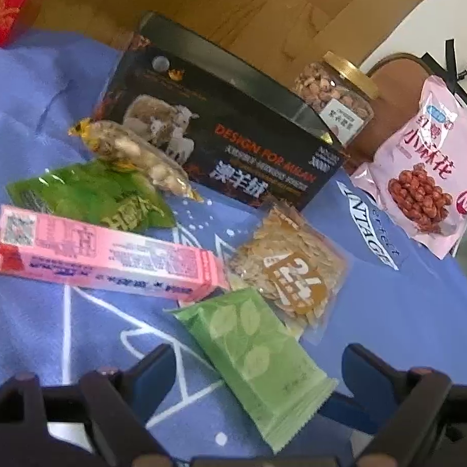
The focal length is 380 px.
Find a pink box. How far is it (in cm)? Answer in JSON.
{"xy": [44, 247], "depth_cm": 14.0}
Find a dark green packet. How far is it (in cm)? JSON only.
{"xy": [92, 192], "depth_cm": 19.6}
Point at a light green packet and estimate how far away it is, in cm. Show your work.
Position in the image: (270, 374)
Edge pixels: (218, 296), (308, 420)
Apparent size = √((308 − 218)² + (420 − 296)²) = 153 px
True size ≈ 7.8 cm
Depth = focal length × true size / apparent size = 380 × 7.8 / 153 = 19.4 cm
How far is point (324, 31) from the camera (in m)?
0.439
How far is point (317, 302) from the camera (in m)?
0.264
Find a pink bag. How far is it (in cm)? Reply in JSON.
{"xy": [440, 166], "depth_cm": 53.0}
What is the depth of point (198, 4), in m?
0.373
